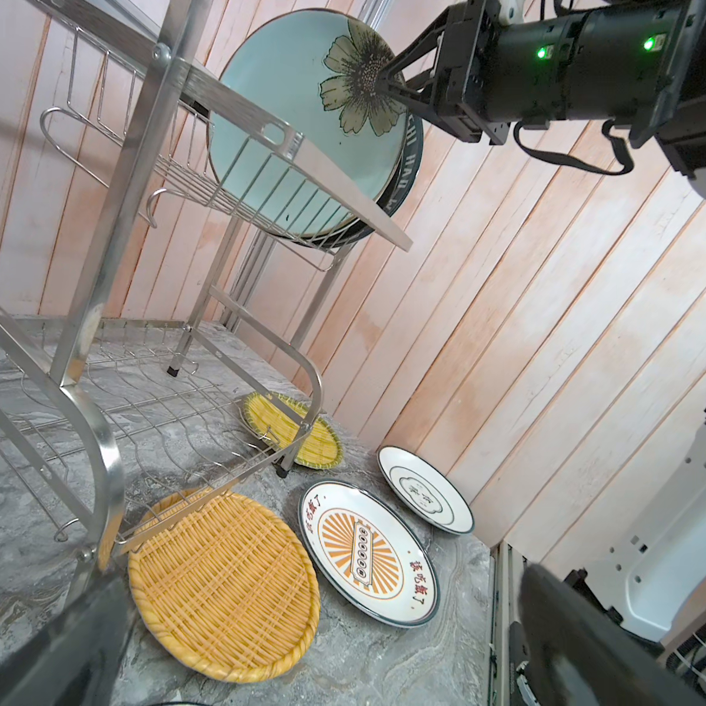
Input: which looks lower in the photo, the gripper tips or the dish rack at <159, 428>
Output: the gripper tips
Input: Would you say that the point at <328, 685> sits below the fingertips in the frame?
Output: yes
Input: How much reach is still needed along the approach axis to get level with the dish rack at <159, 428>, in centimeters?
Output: ~35.0 cm
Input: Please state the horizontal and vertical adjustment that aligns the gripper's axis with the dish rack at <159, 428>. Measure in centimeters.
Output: left: 19.8 cm, then down: 20.0 cm
